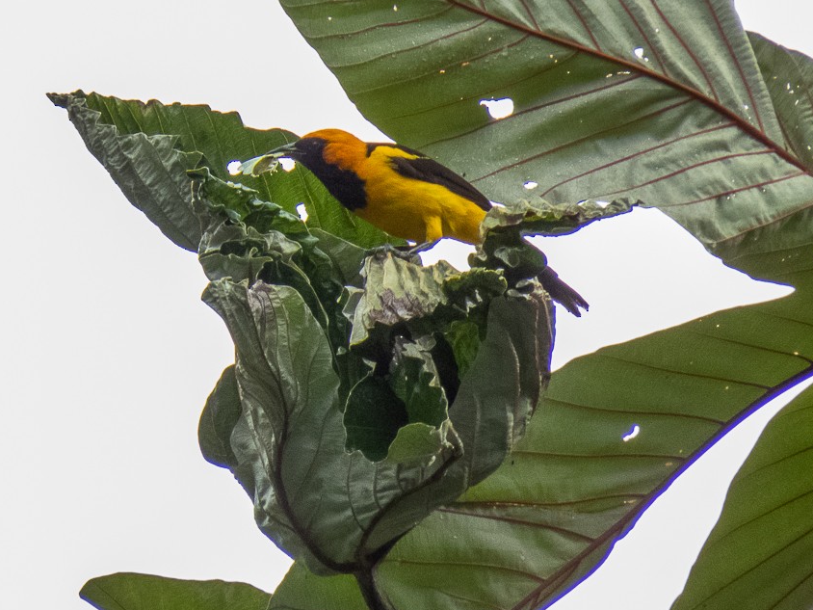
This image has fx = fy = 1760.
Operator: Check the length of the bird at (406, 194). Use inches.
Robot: 7.0 inches
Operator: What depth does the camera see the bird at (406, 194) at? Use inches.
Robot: 37.0 inches
